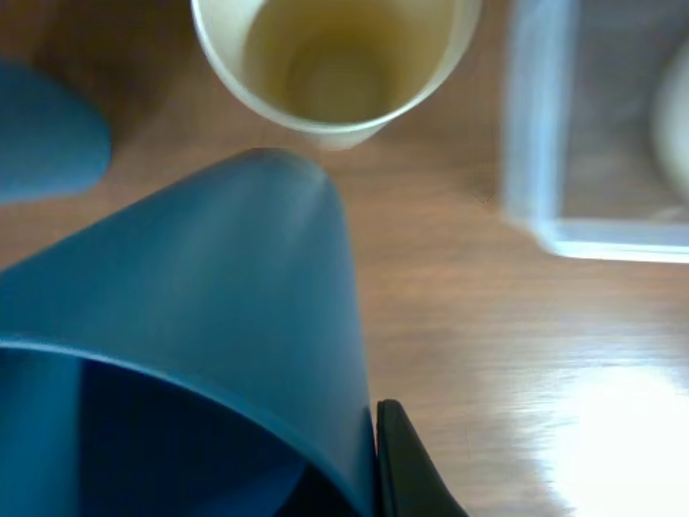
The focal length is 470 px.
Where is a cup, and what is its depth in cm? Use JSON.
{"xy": [330, 63], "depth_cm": 31.5}
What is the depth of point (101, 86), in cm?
30.9
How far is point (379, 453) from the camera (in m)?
0.072
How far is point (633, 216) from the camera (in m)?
0.343
